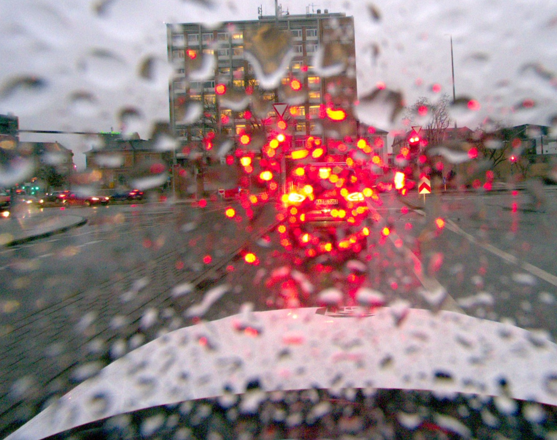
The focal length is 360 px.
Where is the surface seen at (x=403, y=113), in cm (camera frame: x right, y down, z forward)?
(646, -534, 1696)

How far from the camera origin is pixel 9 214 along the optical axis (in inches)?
940

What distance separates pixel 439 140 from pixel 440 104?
1490mm

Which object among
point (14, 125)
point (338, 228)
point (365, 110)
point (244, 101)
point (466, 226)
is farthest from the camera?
point (14, 125)

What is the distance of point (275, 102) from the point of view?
15.3 m

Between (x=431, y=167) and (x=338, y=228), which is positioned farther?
(x=431, y=167)

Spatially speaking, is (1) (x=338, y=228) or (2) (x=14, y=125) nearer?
(1) (x=338, y=228)

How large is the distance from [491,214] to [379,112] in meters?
7.57

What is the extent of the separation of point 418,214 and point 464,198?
2019 millimetres

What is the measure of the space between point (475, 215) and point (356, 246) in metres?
8.84

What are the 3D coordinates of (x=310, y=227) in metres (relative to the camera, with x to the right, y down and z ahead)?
(0.76, 0.16, 7.71)

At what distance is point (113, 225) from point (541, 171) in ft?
225

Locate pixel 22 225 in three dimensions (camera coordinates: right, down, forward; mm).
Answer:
(-10921, 72, 17991)

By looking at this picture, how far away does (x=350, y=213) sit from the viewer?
755 cm

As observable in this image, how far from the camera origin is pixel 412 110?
16.8 m

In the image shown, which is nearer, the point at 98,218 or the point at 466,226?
the point at 466,226

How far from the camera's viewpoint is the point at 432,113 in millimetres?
16423

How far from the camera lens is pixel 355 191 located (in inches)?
296

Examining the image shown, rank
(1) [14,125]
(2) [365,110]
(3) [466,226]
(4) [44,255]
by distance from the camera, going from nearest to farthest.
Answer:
1. (4) [44,255]
2. (3) [466,226]
3. (2) [365,110]
4. (1) [14,125]

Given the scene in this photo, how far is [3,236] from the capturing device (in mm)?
13466

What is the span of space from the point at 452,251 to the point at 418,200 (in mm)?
2503

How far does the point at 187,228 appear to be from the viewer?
107ft

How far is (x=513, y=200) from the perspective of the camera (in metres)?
14.9
